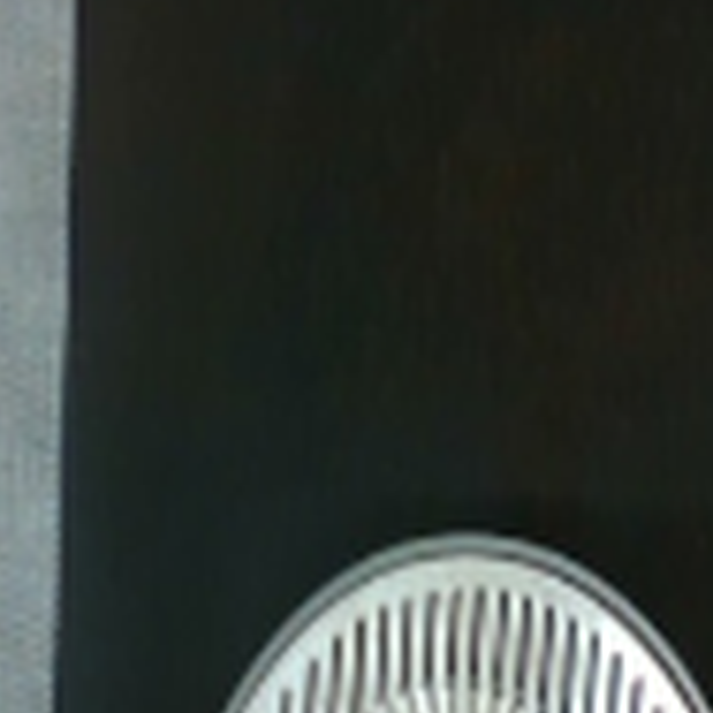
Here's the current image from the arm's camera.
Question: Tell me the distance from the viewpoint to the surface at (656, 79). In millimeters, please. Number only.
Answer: 483

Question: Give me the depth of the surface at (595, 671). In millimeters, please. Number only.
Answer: 457

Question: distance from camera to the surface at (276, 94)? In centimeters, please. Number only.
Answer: 48.1

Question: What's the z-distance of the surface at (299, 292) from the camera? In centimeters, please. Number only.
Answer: 48.0

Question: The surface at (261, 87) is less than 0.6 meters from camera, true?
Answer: yep

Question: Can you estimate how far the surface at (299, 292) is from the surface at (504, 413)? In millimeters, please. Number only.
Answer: 57

